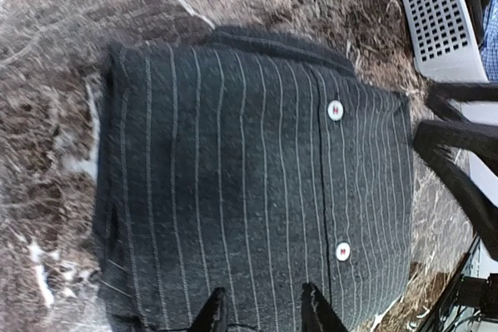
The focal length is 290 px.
Splitting the image down the middle, would the right piece hold more or less of the white basket at x=446, y=53 than the left piece?

more

Suppose someone pokes the white basket at x=446, y=53 so it slides right in the picture; does it go away from the centre or toward the centre of the frame?

away from the centre

